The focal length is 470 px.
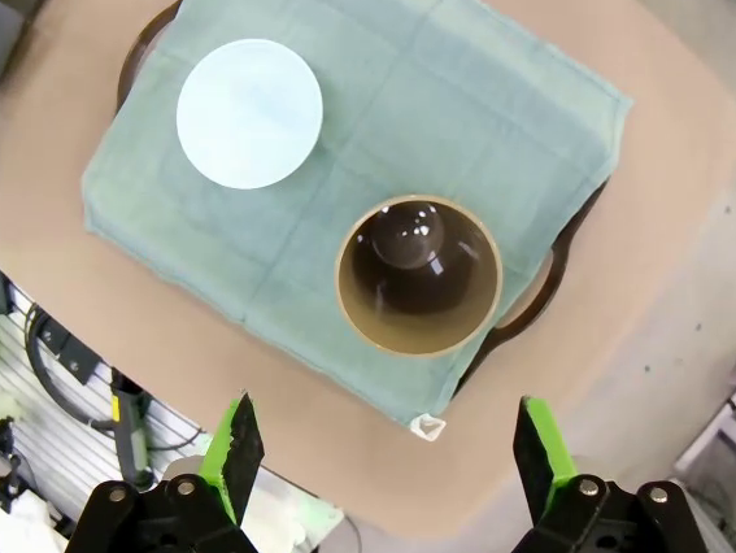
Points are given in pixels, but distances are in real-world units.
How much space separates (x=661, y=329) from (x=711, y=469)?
766 mm

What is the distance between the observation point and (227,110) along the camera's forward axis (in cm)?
32.7

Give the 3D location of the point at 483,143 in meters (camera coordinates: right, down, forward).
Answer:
(0.094, -0.109, 0.366)

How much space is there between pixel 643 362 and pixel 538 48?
1370 mm

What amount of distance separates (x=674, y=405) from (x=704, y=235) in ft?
2.041

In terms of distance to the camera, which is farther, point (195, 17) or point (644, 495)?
point (195, 17)

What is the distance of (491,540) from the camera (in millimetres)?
1540

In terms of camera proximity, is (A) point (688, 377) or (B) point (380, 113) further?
(A) point (688, 377)

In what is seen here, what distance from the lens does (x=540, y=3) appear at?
0.342 metres

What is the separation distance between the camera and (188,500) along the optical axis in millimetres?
89

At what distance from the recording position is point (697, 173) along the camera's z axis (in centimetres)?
36.7

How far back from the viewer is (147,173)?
38.0 centimetres

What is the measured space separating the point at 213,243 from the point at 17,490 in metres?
0.724

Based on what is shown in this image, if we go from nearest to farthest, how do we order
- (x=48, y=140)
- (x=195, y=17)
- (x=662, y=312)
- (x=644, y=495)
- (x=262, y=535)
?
(x=644, y=495), (x=195, y=17), (x=48, y=140), (x=262, y=535), (x=662, y=312)

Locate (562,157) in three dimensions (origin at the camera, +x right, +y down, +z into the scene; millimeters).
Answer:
(160, -98, 357)

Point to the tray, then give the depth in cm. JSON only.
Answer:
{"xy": [553, 273], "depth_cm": 37.3}

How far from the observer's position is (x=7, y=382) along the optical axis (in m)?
0.636

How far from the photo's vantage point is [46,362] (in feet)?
2.022
